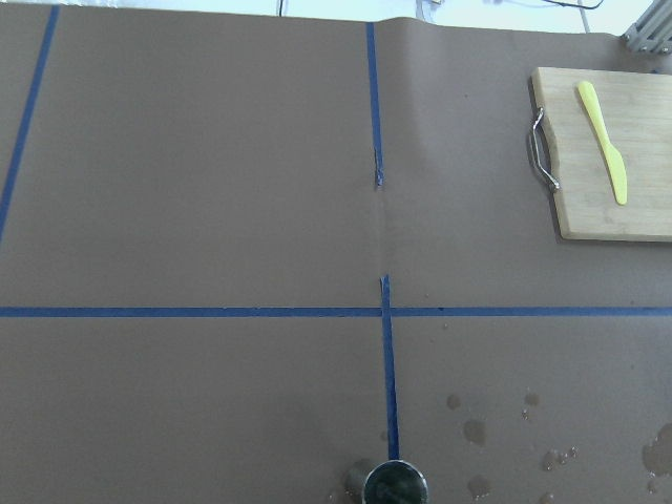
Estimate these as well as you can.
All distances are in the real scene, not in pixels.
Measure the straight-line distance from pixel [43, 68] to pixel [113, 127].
12.0 cm
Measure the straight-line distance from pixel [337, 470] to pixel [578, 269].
34.6 cm
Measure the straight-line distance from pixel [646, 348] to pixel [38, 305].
63.7 cm
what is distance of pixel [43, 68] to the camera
57.5 cm
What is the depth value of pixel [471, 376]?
50.1 cm
